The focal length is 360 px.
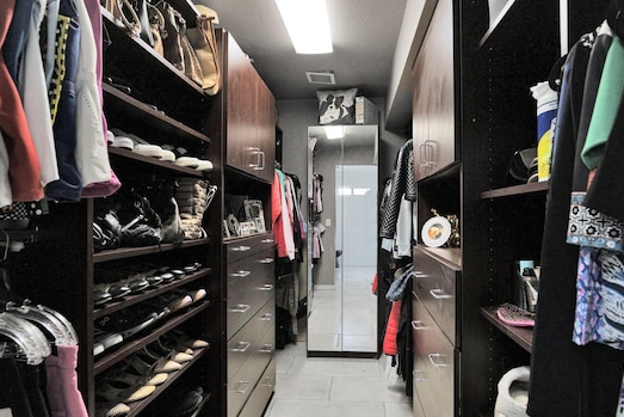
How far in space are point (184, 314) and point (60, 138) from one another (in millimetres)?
904

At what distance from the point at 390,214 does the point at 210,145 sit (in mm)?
1440

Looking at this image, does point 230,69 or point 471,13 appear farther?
point 230,69

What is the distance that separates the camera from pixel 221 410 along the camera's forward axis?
1634 millimetres

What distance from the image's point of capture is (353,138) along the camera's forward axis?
331cm

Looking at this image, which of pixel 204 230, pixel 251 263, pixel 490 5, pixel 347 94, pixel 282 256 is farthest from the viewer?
pixel 347 94

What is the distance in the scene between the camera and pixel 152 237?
3.94 ft

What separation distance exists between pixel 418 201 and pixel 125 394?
1.65m

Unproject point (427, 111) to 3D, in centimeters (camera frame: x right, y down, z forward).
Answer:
(54, -45, 163)

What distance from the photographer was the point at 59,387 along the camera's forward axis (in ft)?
2.60

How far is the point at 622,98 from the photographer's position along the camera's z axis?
476 millimetres

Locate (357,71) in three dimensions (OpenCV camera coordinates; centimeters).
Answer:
(39, -116, 303)

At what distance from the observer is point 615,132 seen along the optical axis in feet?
1.56

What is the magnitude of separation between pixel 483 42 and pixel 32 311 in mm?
1450

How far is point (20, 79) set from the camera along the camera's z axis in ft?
2.26

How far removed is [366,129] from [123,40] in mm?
2414

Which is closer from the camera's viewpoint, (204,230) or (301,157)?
(204,230)

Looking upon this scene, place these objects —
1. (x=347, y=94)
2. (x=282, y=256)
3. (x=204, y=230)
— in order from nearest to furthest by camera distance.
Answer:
(x=204, y=230) < (x=282, y=256) < (x=347, y=94)

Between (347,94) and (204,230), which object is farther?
(347,94)

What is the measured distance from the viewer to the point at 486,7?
1.18 m

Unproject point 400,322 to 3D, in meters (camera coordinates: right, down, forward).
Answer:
(0.59, 0.76, 2.34)

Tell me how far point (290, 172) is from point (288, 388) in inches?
80.0

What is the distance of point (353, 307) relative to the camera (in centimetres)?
330
